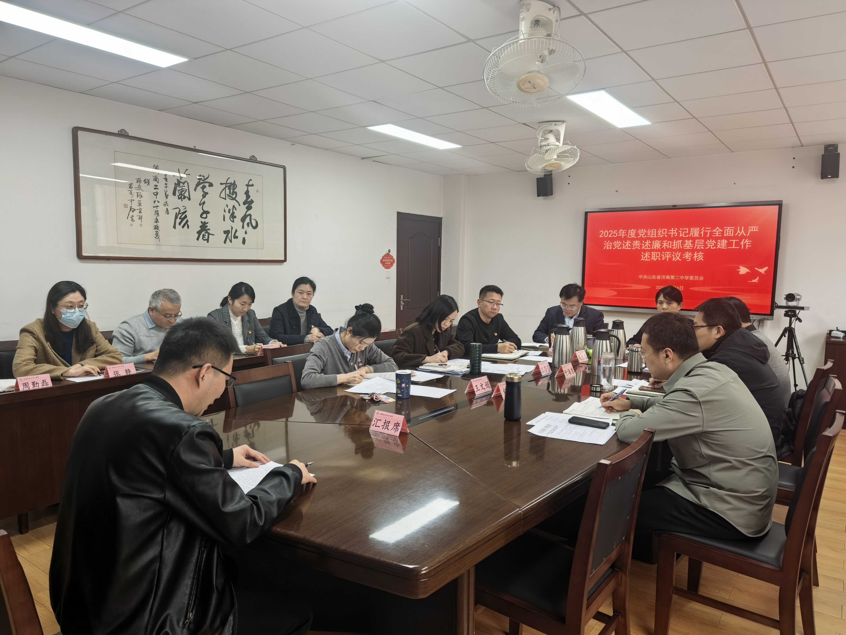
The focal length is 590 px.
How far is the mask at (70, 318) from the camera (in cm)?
339.5
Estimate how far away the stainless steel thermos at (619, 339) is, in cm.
421.1
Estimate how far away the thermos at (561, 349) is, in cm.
385.4
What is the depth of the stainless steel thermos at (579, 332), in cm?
432.7
